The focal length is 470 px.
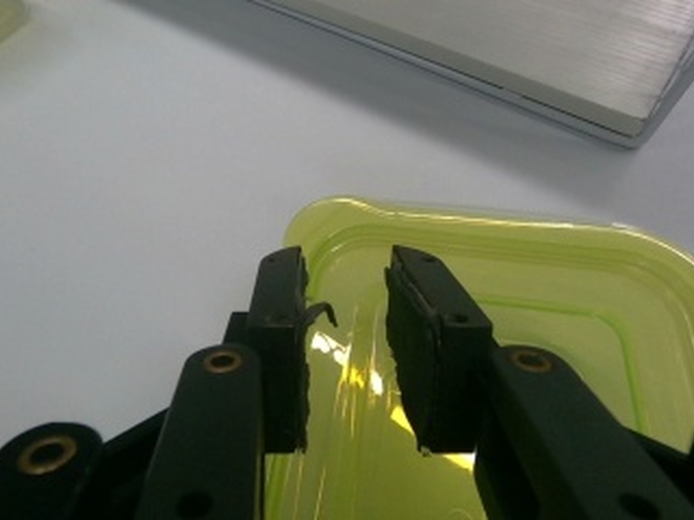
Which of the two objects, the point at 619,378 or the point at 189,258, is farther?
the point at 189,258

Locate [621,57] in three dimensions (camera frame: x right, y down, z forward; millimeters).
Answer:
(127, -95, 230)

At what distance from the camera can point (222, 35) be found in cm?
26.6

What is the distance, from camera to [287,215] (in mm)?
200

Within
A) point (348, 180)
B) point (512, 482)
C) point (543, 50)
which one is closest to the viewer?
point (512, 482)

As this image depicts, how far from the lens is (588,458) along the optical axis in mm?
54

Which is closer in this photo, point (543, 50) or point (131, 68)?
point (543, 50)

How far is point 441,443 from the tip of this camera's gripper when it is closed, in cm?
4.4

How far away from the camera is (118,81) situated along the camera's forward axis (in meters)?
0.247

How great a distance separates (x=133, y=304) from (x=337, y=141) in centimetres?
11.6

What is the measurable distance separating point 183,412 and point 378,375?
0.112 m

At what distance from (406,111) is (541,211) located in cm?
7.9

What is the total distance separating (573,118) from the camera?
22.1 centimetres

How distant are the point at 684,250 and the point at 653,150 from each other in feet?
0.170

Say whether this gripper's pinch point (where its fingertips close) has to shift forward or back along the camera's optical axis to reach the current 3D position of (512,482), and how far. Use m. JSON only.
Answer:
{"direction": "back", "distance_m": 0.047}

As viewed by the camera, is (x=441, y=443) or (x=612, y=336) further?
(x=612, y=336)

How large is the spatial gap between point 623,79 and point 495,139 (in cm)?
6.2

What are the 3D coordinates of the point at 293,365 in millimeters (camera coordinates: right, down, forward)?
(-9, 17, 75)

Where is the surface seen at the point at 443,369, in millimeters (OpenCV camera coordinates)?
(15, 17, 76)

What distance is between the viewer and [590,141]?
0.725 feet

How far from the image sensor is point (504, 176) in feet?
0.694

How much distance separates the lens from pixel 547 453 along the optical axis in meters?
0.055

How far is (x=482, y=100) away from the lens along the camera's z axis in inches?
9.26

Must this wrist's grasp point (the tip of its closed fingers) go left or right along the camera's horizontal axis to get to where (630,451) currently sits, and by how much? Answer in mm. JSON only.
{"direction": "right", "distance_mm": 33}

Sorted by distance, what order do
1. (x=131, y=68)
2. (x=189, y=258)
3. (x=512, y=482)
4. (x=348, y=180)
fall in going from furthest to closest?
(x=131, y=68), (x=348, y=180), (x=189, y=258), (x=512, y=482)

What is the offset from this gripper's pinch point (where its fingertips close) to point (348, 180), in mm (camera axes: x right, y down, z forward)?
(1, -41, 97)

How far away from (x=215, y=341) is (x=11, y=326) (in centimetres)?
8.2
